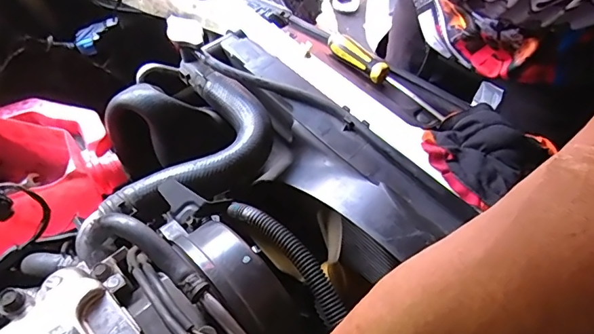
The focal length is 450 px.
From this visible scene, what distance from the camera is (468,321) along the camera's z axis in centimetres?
15.8

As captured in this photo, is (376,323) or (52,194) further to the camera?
(52,194)

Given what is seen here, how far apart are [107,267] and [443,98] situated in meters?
0.47

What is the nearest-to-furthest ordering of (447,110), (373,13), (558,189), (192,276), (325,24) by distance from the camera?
(558,189) → (192,276) → (447,110) → (373,13) → (325,24)

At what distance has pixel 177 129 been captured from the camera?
60.5 centimetres

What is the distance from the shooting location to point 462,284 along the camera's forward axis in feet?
0.55

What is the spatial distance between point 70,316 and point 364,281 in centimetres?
47.9

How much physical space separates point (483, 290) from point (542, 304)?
2.0 cm

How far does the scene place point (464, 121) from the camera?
0.57 metres

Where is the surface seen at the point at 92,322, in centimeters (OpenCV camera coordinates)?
(-14.2, 10.8, 31.2)

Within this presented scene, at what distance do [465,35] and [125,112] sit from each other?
0.45 metres

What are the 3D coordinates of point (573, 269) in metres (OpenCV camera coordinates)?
(0.089, 0.033, 0.144)

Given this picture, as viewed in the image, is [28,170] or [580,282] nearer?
[580,282]

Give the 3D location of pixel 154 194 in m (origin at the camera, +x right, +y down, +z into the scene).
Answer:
(-0.150, 0.029, 0.474)

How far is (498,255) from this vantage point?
16.4 centimetres

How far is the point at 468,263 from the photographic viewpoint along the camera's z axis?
6.70 inches

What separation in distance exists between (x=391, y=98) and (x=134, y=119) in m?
0.35

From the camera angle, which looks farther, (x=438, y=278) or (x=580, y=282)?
(x=438, y=278)

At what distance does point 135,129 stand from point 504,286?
1.764 ft

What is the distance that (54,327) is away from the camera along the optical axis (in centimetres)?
30.1

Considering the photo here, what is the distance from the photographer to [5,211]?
1.614 feet

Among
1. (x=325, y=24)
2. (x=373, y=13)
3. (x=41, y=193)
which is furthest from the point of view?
(x=325, y=24)

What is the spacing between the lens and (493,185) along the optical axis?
1.655 feet
